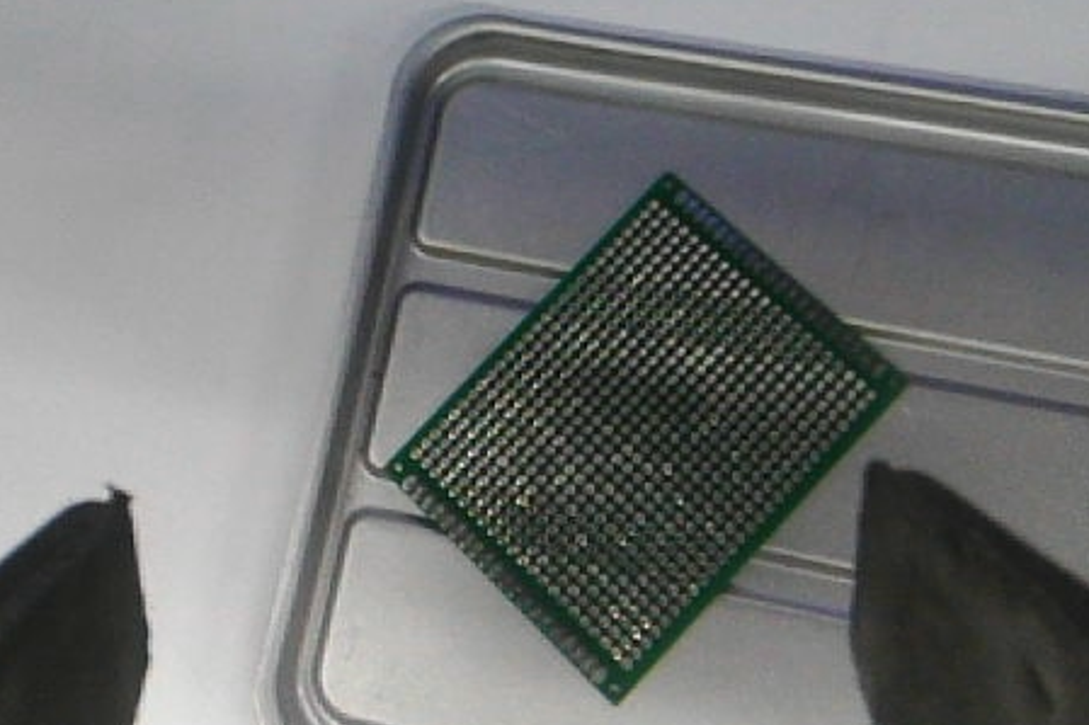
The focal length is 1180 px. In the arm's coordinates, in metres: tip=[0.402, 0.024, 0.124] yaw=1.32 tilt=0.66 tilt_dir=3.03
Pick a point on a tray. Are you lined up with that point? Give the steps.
Tray: at (362, 493)
Going straight down, the gripper lands at: (559, 586)
Gap right in the picture: about -0.036 m
Gap up in the picture: about 0.017 m
Picture right, in the arm's axes = (cos(yaw), sin(yaw)) = (cos(1.32), sin(1.32)) = (0.248, 0.969)
Picture up, in the arm's axes = (-sin(yaw), cos(yaw)) = (-0.969, 0.248)
Move = gap right * picture right + gap up * picture up = -0.036 * (0.248, 0.969) + 0.017 * (-0.969, 0.248) = (-0.025, -0.031) m
New position = tip + move = (0.402, 0.024) + (-0.025, -0.031) = (0.377, -0.007) m
Distance to move = sqrt((-0.025)^2 + (-0.031)^2) = 0.040 m
Lined up (within 0.02 m)? 0.040 >= 0.02, so no
